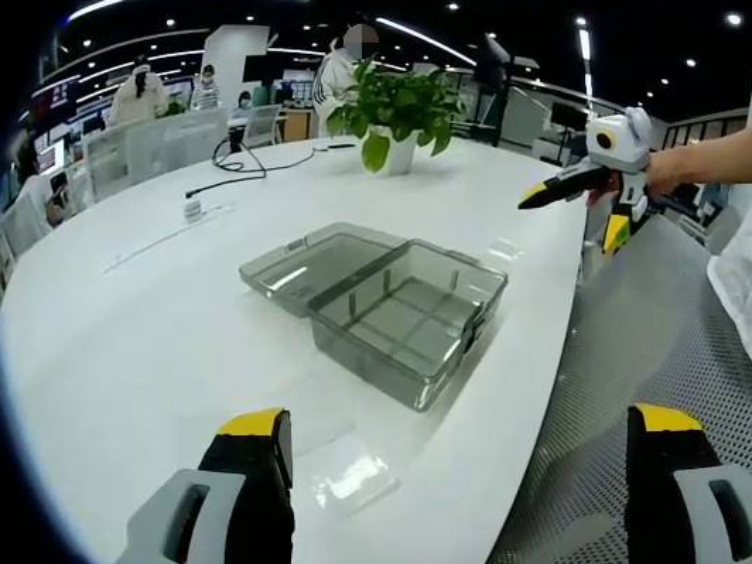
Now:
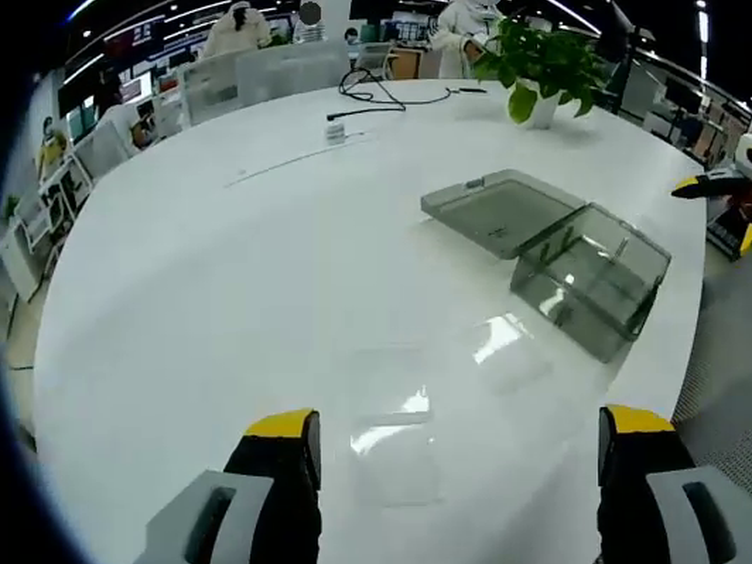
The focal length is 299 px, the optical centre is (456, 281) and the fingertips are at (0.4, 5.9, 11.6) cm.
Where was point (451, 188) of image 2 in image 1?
[271, 254]
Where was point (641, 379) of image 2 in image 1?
[476, 421]
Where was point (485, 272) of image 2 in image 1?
[295, 334]
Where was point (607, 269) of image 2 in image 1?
[439, 306]
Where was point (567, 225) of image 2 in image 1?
[382, 269]
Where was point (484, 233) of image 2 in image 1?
[288, 295]
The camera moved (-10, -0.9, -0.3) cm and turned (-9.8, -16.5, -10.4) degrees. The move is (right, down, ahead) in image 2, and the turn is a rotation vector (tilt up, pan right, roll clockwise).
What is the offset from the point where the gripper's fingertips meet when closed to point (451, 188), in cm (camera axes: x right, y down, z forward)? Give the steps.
In image 1: (271, 254)
Lens distortion: too large to triangulate
Depth by eye ~ 31.8 cm
Right of the camera ~ -0.5 cm
Down from the camera ~ -10.2 cm
From the fingertips = (right, down, depth) - fingertips = (-0.5, -10.2, 31.8) - (0.4, 5.9, 11.6) = (-0.9, -16.1, 20.2) cm
Between the fingers? no
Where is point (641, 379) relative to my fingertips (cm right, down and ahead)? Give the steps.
In image 1: (476, 421)
Lens distortion: too large to triangulate
Depth by eye ~ 21.3 cm
Right of the camera ~ 16.0 cm
Down from the camera ~ 8.5 cm
From the fingertips = (right, down, depth) - fingertips = (16.0, 8.5, 21.3) - (0.4, 5.9, 11.6) = (15.6, 2.6, 9.7) cm
Between the fingers? no
